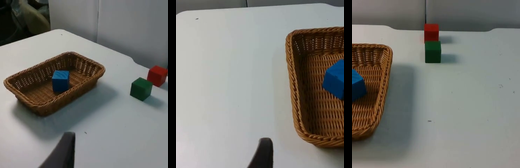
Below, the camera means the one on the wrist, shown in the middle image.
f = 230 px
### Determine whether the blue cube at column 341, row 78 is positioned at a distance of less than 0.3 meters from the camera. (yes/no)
no

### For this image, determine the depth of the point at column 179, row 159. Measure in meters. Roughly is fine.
It's roughly 0.43 meters from the lens.

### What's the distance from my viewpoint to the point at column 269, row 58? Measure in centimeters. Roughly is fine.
The point at column 269, row 58 sits about 60 centimeters away.

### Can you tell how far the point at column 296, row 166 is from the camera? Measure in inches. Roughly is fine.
Close to 16 inches.

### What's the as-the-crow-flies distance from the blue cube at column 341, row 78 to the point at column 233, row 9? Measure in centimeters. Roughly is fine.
Somewhere around 48 centimeters.

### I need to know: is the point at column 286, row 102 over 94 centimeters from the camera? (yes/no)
no

